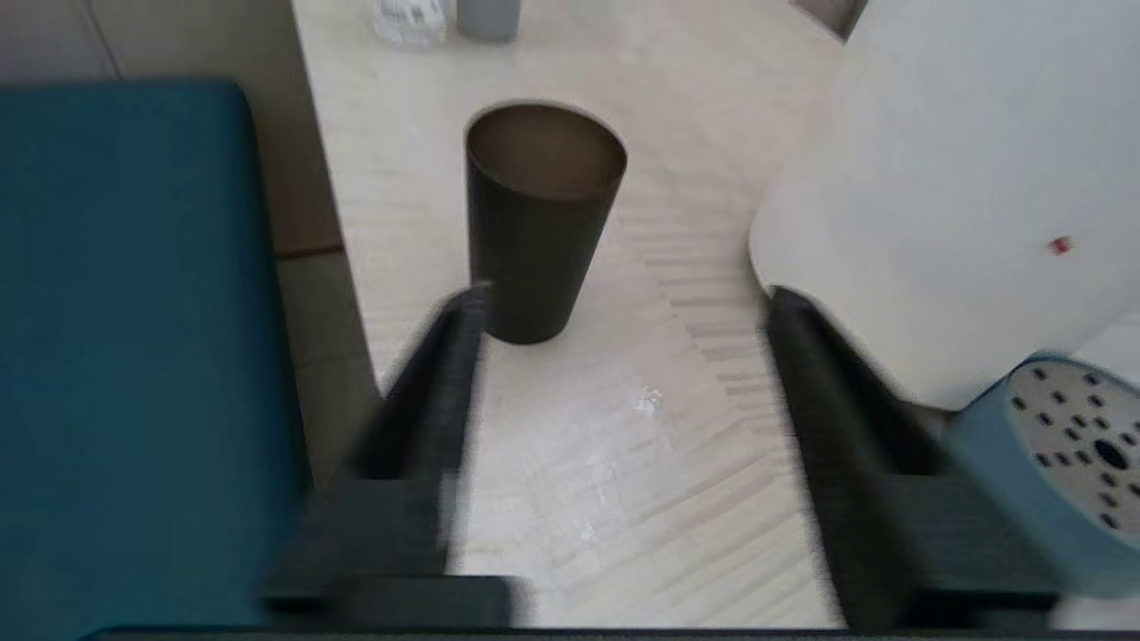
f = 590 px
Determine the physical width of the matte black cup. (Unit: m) 0.066 m
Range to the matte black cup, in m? 0.259 m
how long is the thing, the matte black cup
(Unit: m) 0.127 m
